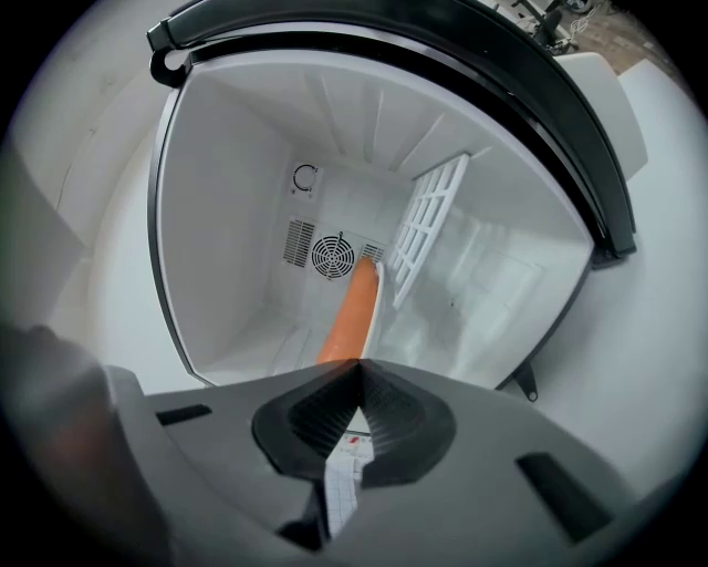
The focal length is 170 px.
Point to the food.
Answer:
[347, 315]

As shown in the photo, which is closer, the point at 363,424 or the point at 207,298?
the point at 207,298

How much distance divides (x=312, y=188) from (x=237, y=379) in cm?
34.2

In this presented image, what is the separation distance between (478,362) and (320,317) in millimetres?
318

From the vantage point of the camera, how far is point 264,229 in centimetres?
27.5

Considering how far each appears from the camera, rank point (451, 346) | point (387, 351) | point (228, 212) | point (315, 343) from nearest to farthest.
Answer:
point (228, 212) → point (451, 346) → point (315, 343) → point (387, 351)

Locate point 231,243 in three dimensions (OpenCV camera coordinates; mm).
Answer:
(-177, -55, 204)

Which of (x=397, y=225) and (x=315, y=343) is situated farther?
(x=315, y=343)

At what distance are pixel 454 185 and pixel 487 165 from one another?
40mm

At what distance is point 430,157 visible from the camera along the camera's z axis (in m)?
0.141

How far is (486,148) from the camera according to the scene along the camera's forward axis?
86 millimetres

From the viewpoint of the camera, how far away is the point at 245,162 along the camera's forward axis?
0.159 meters

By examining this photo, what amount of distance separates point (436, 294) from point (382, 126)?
0.311 meters

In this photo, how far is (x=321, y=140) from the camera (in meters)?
0.184

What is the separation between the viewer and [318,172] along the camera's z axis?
0.256 meters

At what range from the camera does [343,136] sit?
0.159 meters

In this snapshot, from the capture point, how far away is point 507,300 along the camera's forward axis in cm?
18.8

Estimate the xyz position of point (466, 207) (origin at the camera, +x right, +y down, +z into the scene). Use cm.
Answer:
(19.0, -12.7, 24.4)
